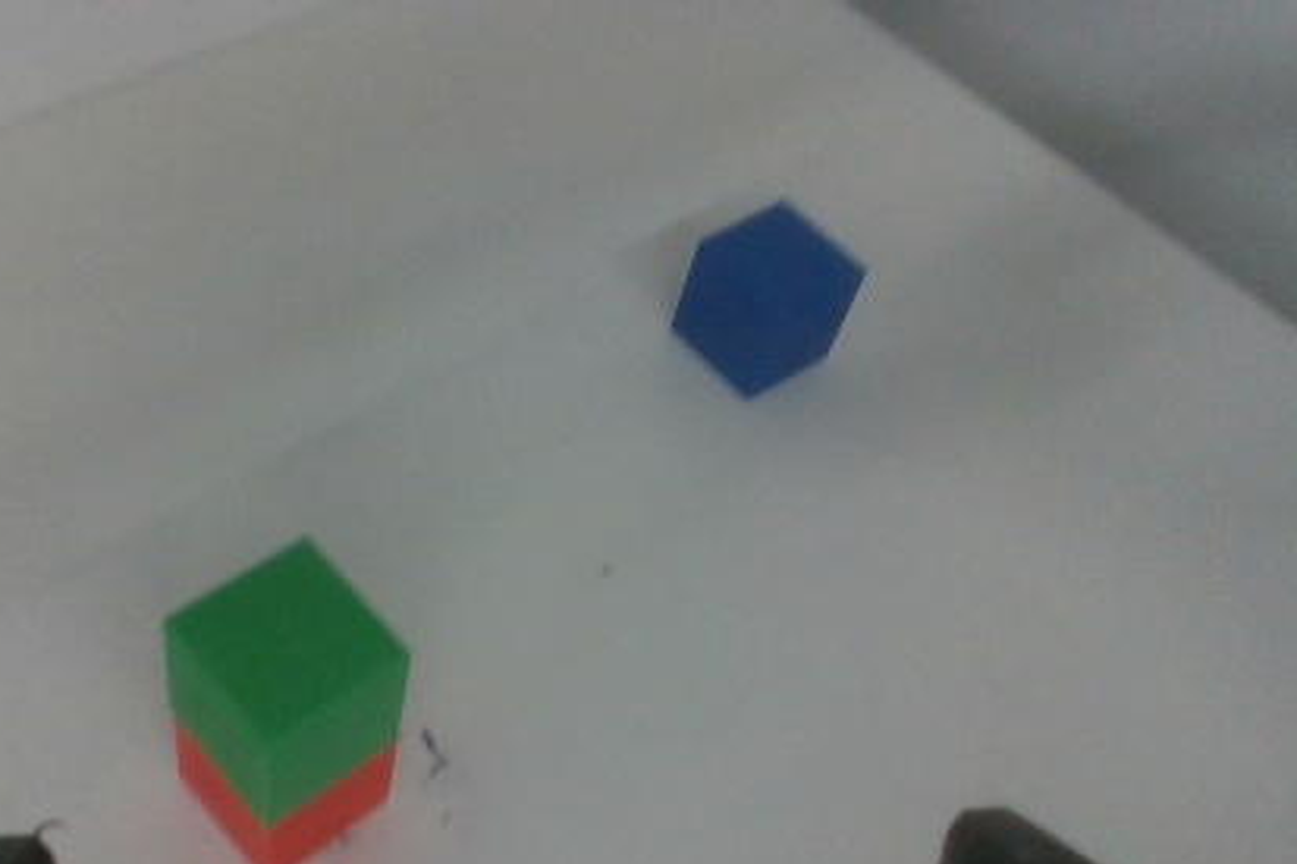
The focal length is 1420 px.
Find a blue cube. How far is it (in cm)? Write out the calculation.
Location: (767, 296)
Opposite edges: (701, 359), (824, 237)
Apparent span = √((824 − 701)² + (359 − 237)²) = 173 px
True span ≈ 7.1 cm
Distance from the camera = focal length × true span / apparent span = 1420 × 7.1 / 173 = 58.3 cm
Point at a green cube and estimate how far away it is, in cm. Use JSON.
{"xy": [284, 655], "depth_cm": 40.2}
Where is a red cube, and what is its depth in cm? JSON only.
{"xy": [284, 809], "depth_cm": 42.7}
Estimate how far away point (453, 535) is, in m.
0.564
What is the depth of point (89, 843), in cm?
47.3
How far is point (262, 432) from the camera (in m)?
0.588
